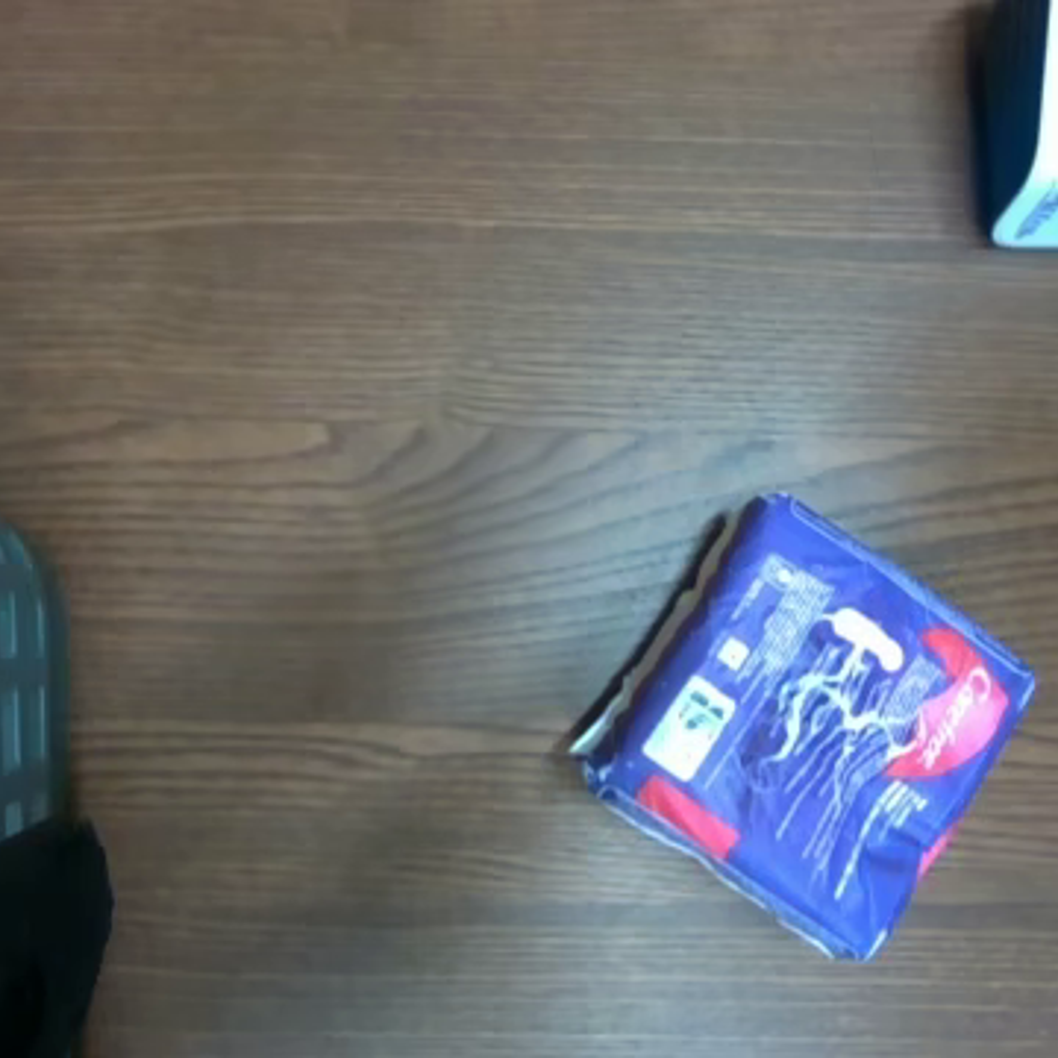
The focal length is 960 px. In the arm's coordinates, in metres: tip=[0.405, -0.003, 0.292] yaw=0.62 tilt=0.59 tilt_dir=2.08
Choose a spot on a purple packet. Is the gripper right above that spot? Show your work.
Purple packet: at (794, 745)
Going straight down, the gripper lands at: (531, 711)
Gap right in the image ≈ 0.092 m
Gap up in the image ≈ -0.008 m
Image right, in the arm's axes = (cos(yaw), sin(yaw)) = (cos(0.62), sin(0.62)) = (0.814, 0.581)
Image up, in the arm's axes = (-sin(yaw), cos(yaw)) = (-0.581, 0.814)
Move = gap right · image right + gap up · image up = 0.092 · (0.814, 0.581) + (-0.008) · (-0.581, 0.814) = (0.080, 0.047) m
Target = tip + move = (0.405, -0.003) + (0.080, 0.047) = (0.485, 0.044) m
Length of the move = √(0.080² + 0.047²) = 0.093 m
Lined up (within 0.02 m)? 0.093 ≥ 0.02, so no
